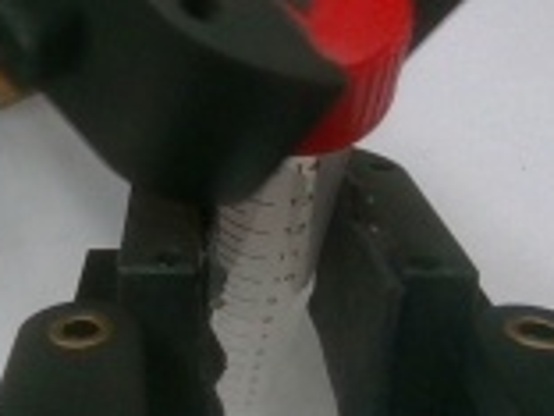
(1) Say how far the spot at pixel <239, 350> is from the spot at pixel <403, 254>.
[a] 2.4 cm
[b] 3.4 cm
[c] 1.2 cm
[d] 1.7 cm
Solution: b
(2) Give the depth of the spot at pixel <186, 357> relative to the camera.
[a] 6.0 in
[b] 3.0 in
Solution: b
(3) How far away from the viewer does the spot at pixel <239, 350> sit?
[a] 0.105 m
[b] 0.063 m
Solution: a
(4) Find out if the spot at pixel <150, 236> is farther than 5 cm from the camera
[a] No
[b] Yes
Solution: b
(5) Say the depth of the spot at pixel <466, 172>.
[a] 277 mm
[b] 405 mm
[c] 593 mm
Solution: a
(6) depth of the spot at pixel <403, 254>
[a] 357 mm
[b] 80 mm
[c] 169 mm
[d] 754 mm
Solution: b
